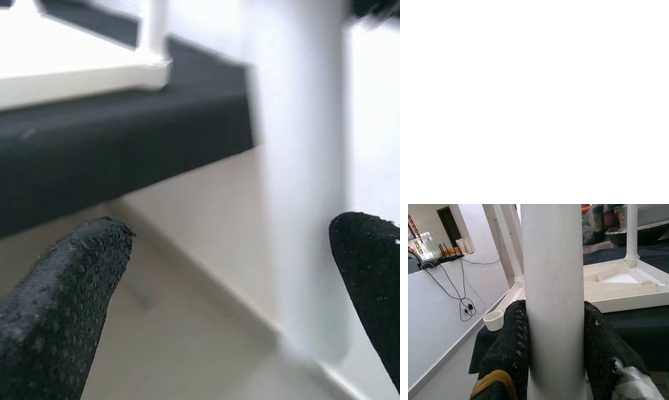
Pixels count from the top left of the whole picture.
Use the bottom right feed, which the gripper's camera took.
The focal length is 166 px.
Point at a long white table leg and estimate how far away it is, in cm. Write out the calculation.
Position in the image: (553, 285)
Opposite edges: (525, 302), (583, 301)
Size in pixels = sqrt((583 - 525)^2 + (302 - 301)^2) = 58 px
Actual size: about 2.7 cm
Distance = focal length * actual size / size in pixels = 166 * 2.7 / 58 = 7.7 cm
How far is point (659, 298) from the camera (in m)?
0.33
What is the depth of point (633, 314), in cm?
33.8
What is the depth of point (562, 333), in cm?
7.3
